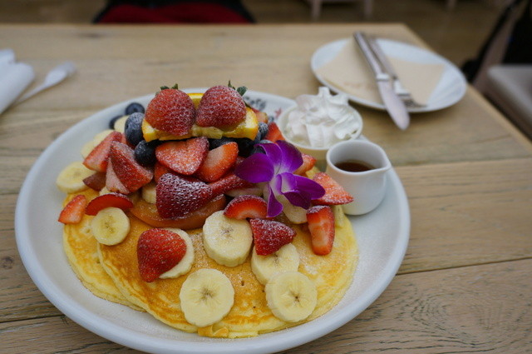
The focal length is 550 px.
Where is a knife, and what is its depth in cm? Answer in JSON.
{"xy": [384, 84], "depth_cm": 60.3}
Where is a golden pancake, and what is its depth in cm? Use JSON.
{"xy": [239, 276], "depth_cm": 41.5}
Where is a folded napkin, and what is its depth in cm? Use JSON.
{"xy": [363, 77], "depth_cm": 63.9}
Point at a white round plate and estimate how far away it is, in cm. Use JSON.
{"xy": [406, 53], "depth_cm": 70.7}
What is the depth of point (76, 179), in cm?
47.6
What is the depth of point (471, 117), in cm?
62.4
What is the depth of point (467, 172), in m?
0.545
